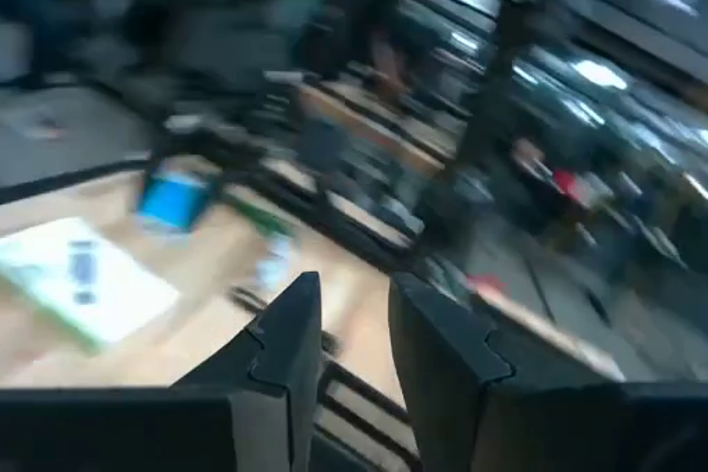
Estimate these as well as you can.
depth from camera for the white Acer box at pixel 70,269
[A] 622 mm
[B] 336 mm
[B] 336 mm
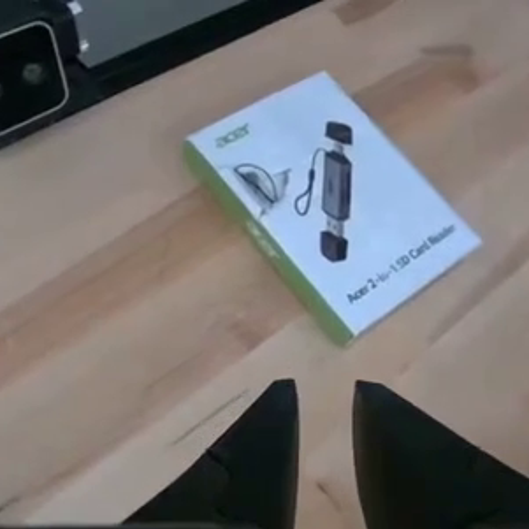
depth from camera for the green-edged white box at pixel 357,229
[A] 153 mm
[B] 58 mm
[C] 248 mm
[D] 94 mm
[C] 248 mm
